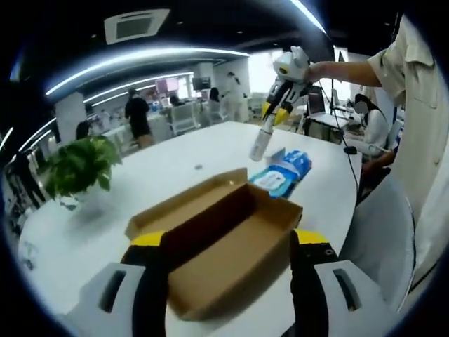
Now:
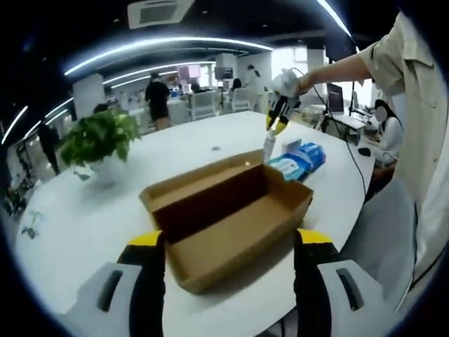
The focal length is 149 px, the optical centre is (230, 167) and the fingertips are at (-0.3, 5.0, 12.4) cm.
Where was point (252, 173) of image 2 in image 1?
[238, 194]
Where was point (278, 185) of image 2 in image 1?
[266, 203]
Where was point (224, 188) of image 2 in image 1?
[210, 214]
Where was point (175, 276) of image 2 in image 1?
[174, 311]
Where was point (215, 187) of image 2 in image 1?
[201, 215]
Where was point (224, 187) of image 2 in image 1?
[210, 213]
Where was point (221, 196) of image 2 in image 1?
[208, 222]
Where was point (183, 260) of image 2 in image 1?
[181, 291]
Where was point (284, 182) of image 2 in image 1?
[271, 201]
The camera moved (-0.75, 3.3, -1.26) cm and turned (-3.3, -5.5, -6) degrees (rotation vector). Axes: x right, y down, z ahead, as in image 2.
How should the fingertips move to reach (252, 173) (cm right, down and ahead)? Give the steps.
Match in image 1: (238, 194)
Lens distortion: small
With the camera's turn undone = (238, 194) rotated by (3.3, 5.5, 6) degrees = (250, 187)
Disparity in y = 187 − 173 = 14 px
Pixels from centre = 187 − 167 = 20 px
Depth = (focal length × move down − pixels from centre × move ahead) ÷ disparity = (149 × 3.3 − 20 × (-1.26)) ÷ 14 = (491.7 − (-25.2)) ÷ 14 = 516.9 ÷ 14 = 36.9 cm
Right of the camera ≈ 5.7 cm
Down from the camera ≈ 1.6 cm
From the fingertips = (right, down, depth) − fingertips = (5.7, 1.6, 36.9) − (-0.3, 5.0, 12.4) = (6.0, -3.4, 24.5) cm
Between the fingers? no
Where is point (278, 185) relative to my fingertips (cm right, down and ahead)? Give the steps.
Match in image 1: (266, 203)
Lens distortion: too large to triangulate
Estimated depth ≈ 35.1 cm
Right of the camera ≈ 11.9 cm
Down from the camera ≈ 4.5 cm
From the fingertips = (right, down, depth) − fingertips = (11.9, 4.5, 35.1) − (-0.3, 5.0, 12.4) = (12.2, -0.5, 22.7) cm
Between the fingers? no
